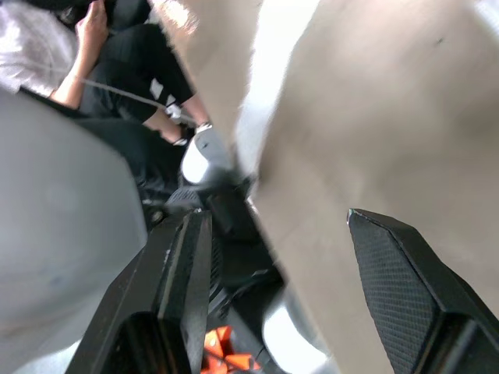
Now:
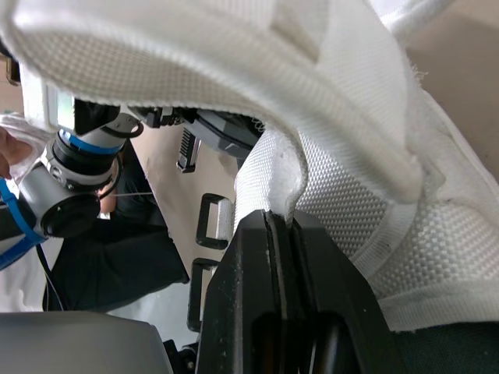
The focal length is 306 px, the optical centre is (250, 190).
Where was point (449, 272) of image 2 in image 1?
out of view
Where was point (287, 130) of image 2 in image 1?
moved
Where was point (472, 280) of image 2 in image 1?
out of view
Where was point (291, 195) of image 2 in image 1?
moved
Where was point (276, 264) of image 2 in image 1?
on the gripper
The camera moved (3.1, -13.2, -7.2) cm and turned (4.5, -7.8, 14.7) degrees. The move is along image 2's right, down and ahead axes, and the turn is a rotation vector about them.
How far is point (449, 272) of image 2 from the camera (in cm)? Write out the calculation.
In image 1: out of view, so can't triangulate
Estimated depth ~ 6.8 cm
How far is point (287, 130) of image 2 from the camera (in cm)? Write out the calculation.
In image 1: it moved, so can't triangulate
Estimated depth ~ 7.1 cm
